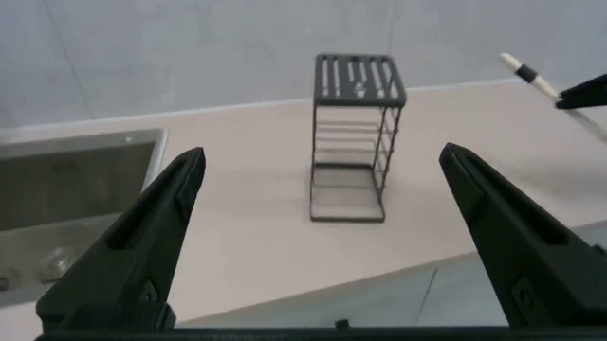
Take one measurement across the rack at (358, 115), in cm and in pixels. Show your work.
True size ≈ 24.5 cm
Edges: (354, 220), (361, 55)
Size in pixels = √((361 − 354)² + (220 − 55)²) = 165 px
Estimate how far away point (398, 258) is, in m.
0.406
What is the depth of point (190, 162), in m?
0.115
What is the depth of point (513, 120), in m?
0.795
